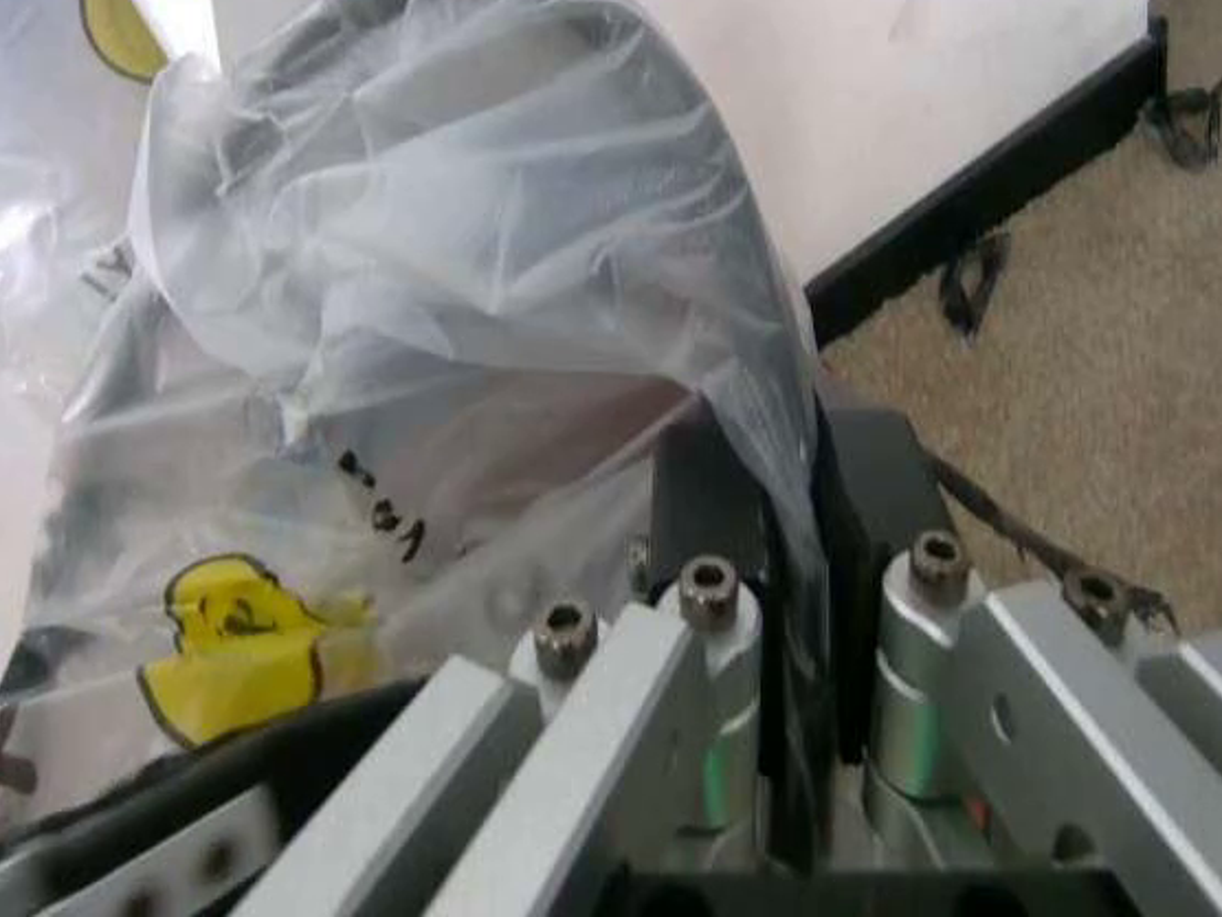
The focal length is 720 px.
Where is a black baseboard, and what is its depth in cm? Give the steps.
Location: (1097, 113)
Opposite edges: (976, 161), (1014, 211)
Span in the image = √((1014 - 976)² + (211 - 161)²) = 63 px
Actual span ≈ 4.7 cm
Depth = focal length · actual span / span in the image = 720 · 4.7 / 63 = 53.7 cm
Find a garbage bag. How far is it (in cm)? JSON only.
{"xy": [447, 247], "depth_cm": 13.0}
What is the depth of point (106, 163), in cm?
31.1
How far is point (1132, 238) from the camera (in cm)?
49.4
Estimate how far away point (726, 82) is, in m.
0.439
